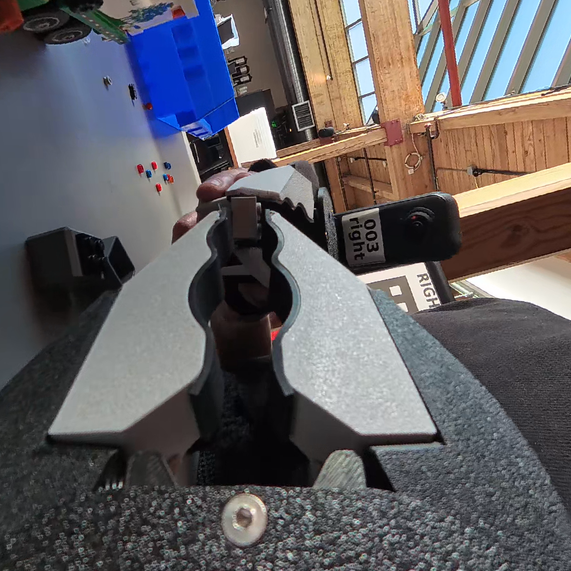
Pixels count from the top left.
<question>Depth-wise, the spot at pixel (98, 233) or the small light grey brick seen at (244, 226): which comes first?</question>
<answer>the small light grey brick seen at (244, 226)</answer>
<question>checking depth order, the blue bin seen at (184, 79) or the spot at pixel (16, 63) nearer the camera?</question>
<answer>the spot at pixel (16, 63)</answer>
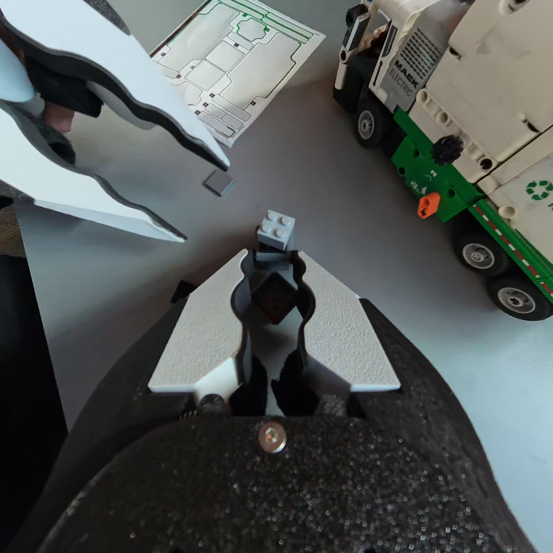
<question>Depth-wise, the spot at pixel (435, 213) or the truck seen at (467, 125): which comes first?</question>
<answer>the truck seen at (467, 125)</answer>
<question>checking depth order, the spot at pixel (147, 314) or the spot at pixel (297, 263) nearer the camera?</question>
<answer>the spot at pixel (297, 263)</answer>
